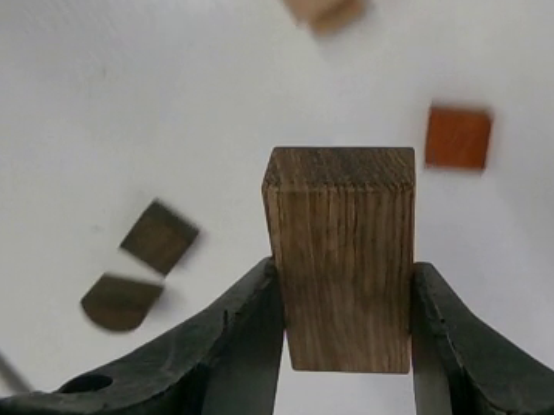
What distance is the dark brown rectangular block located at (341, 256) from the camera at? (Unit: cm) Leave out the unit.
12.8
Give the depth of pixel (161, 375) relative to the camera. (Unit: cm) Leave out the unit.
8.0
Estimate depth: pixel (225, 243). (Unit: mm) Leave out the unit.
341
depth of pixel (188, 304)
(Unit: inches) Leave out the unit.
14.3
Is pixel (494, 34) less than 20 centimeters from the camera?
no
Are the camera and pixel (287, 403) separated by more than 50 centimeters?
no
